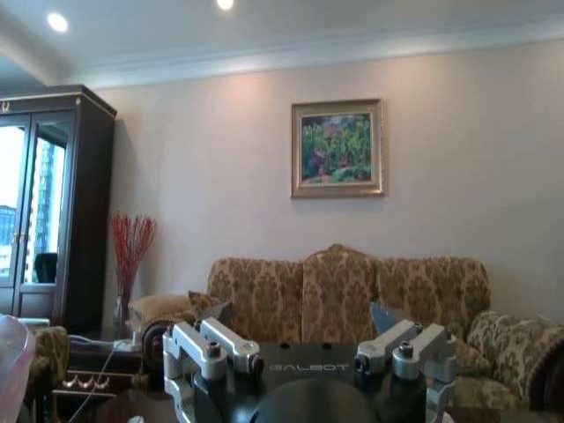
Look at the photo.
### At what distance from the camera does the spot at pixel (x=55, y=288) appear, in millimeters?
~2277 mm

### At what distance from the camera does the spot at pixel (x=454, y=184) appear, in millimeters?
~2335 mm

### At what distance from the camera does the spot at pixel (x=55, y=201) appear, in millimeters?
~2406 mm

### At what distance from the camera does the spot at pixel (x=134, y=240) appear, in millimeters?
~2561 mm

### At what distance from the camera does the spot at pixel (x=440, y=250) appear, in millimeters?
~2276 mm

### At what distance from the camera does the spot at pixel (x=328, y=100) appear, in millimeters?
~2557 mm

